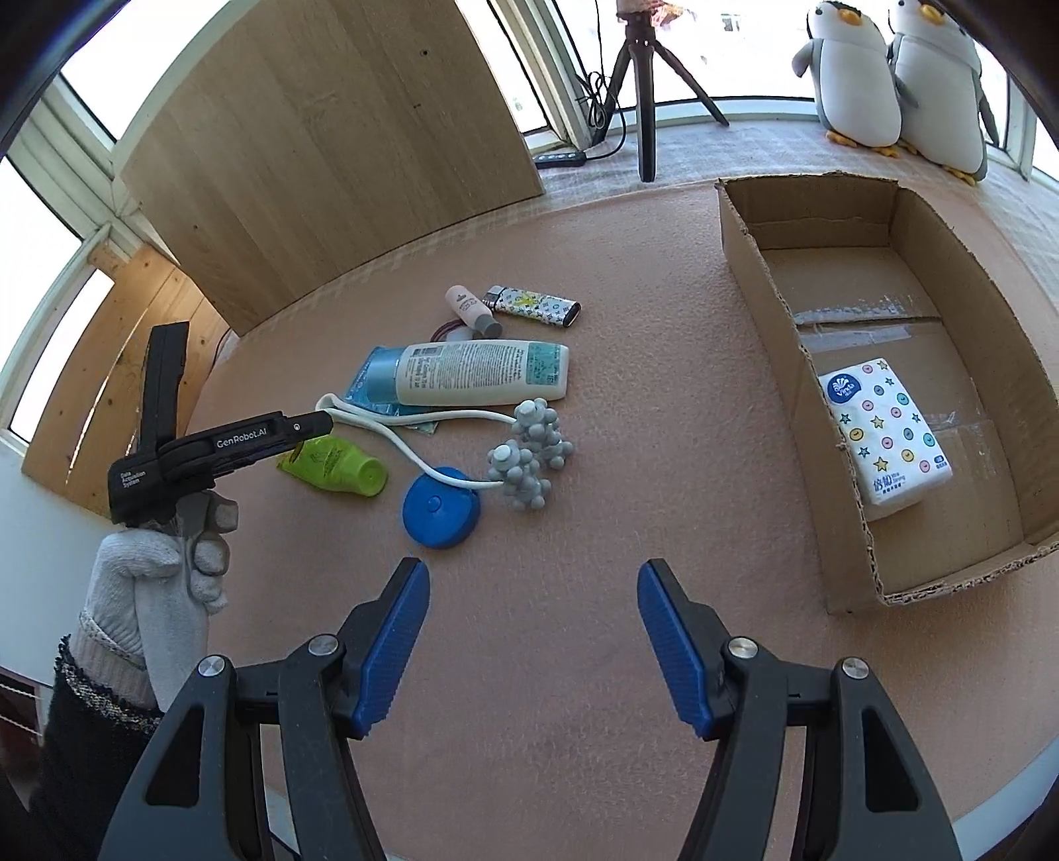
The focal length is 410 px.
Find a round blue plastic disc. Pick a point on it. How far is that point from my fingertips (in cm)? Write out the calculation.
Where the fingertips would meet: at (535, 572), depth ≈ 12.9 cm
Round blue plastic disc: at (439, 515), depth ≈ 23.1 cm
Ahead = object depth - fingertip depth = 23.1 - 12.9 = 10.2 cm
Right of the fingertips ≈ -5.5 cm
Down from the fingertips ≈ -0.4 cm
Total distance = √(ahead² + right² + down²) = √(10.2² + (-5.5)² + (-0.4)²) = 11.6 cm
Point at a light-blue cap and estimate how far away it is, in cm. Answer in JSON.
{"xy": [380, 375], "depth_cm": 26.9}
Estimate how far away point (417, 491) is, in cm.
24.4
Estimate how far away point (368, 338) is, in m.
0.362
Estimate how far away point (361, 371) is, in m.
0.325
